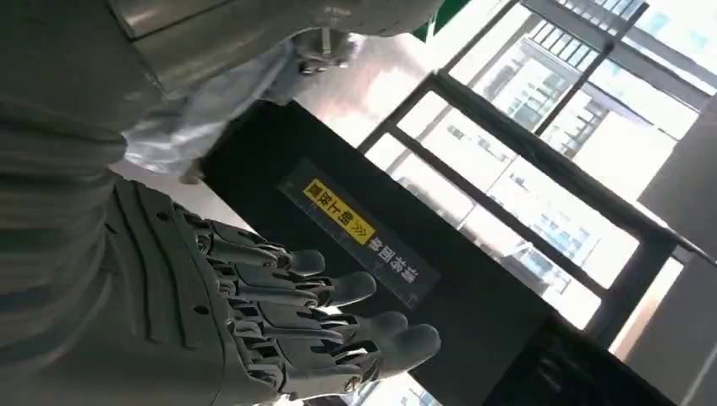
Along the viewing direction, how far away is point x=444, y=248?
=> 398 millimeters
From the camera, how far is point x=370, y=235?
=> 409 millimeters
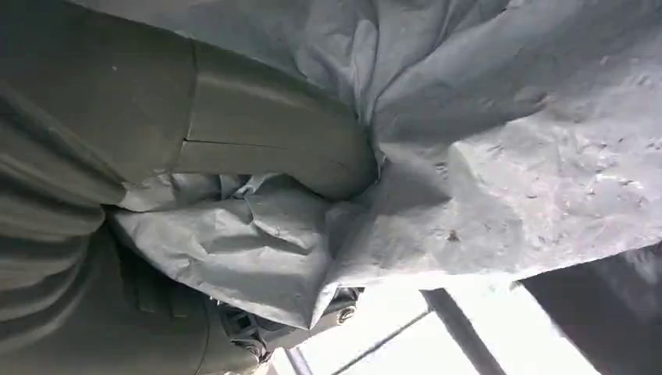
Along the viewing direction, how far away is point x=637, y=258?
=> 245 millimeters
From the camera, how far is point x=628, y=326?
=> 243 millimeters
